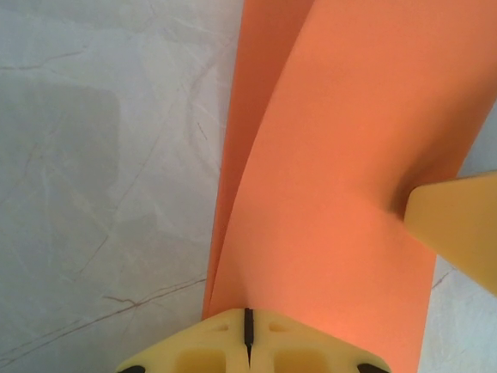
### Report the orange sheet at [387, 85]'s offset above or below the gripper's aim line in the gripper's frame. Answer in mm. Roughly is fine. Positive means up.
59

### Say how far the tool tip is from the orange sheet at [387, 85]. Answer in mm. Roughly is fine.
84

